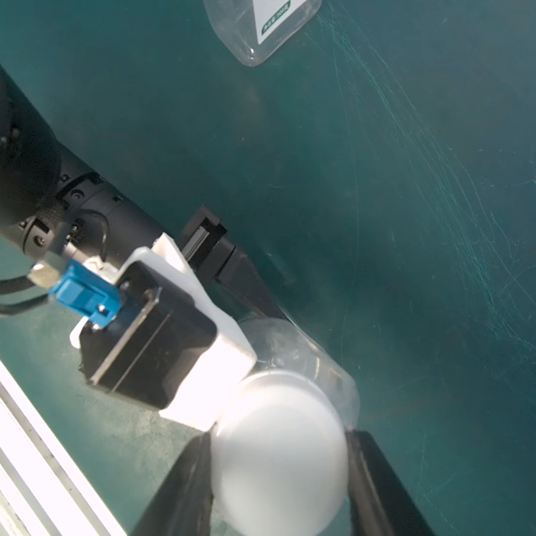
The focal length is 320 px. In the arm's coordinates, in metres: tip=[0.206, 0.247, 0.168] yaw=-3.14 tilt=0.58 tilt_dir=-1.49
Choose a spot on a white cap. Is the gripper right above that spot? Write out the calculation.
White cap: at (278, 459)
Where the gripper would land: (269, 456)
Gap right in the image ≈ 0.003 m
Gap up in the image ≈ 0.002 m
Image right, in the arm's axes = (cos(yaw), sin(yaw)) = (cos(-3.14), sin(-3.14)) = (-1.000, -0.002)
Image up, in the arm's axes = (-sin(yaw), cos(yaw)) = (0.002, -1.000)
Move = gap right × image right + gap up × image up = 0.003 × (-1.000, -0.002) + 0.002 × (0.002, -1.000) = (-0.003, -0.002) m
Goal = tip + move = (0.206, 0.247) + (-0.003, -0.002) = (0.203, 0.245) m
Distance to move = √((-0.003)² + (-0.002)²) = 0.004 m
Lined up (within 0.02 m)? 0.004 < 0.02, so yes
